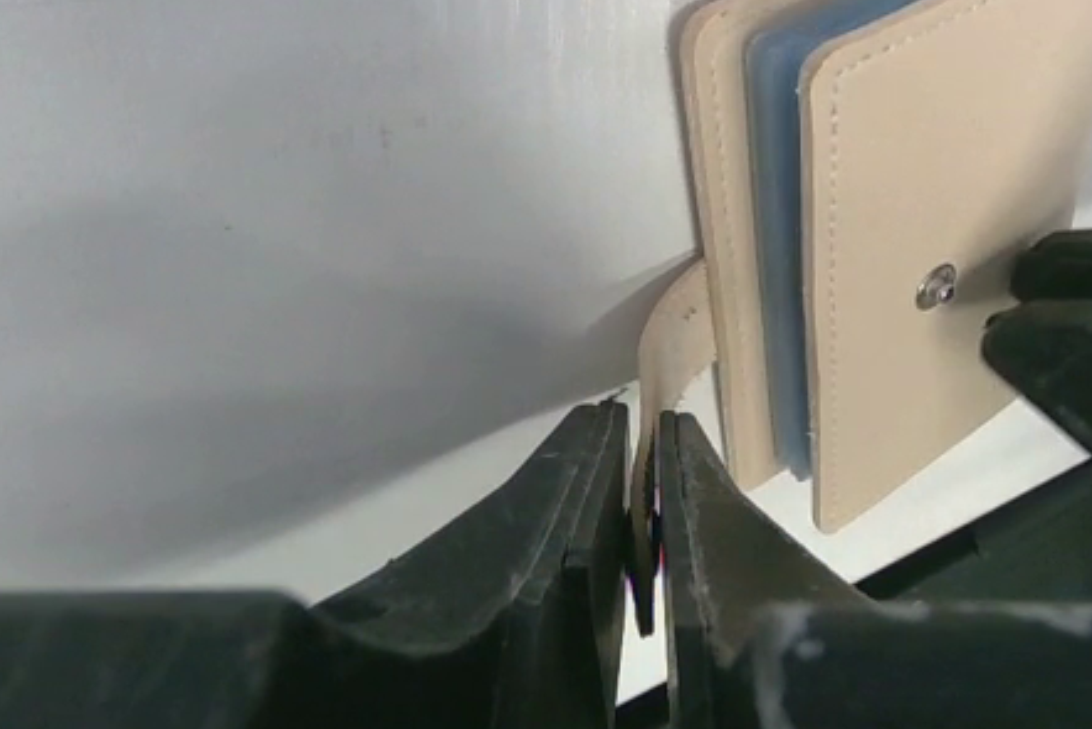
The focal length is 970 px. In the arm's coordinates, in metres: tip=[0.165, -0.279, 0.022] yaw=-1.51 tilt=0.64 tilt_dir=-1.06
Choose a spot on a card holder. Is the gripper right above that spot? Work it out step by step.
Card holder: at (947, 109)
Going straight down, the gripper lands at: (597, 373)
Error right in the picture ≈ 0.048 m
Error up in the picture ≈ 0.043 m
Picture right, in the arm's axes = (cos(yaw), sin(yaw)) = (cos(-1.51), sin(-1.51)) = (0.061, -0.998)
Picture up, in the arm's axes = (-sin(yaw), cos(yaw)) = (0.998, 0.061)
Move = error right × picture right + error up × picture up = 0.048 × (0.061, -0.998) + 0.043 × (0.998, 0.061) = (0.046, -0.045) m
New position = tip + move = (0.165, -0.279) + (0.046, -0.045) = (0.211, -0.324) m
Length of the move = √(0.046² + (-0.045)²) = 0.064 m
Lined up (within 0.02 m)? 0.064 ≥ 0.02, so no
